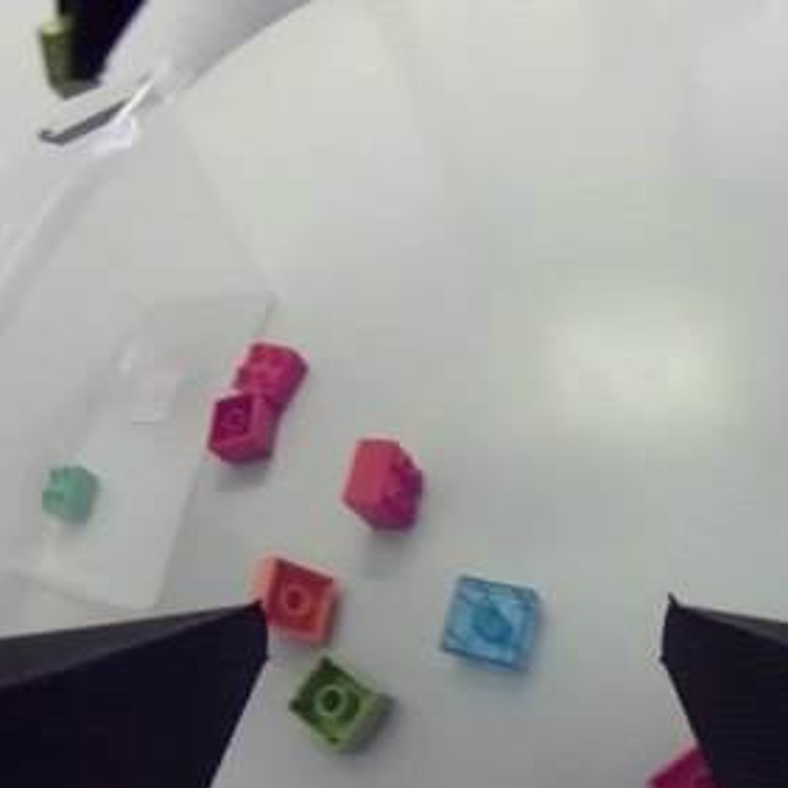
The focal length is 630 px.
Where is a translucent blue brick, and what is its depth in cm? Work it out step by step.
Position in the image: (493, 618)
Opposite edges: (450, 612), (534, 631)
Span in the image = √((534 − 450)² + (631 − 612)²) = 86 px
True span ≈ 3.5 cm
Distance = focal length × true span ÷ span in the image = 630 × 3.5 ÷ 86 = 25.6 cm
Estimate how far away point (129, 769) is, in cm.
6.1
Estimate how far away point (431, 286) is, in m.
0.368
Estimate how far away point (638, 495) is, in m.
0.270
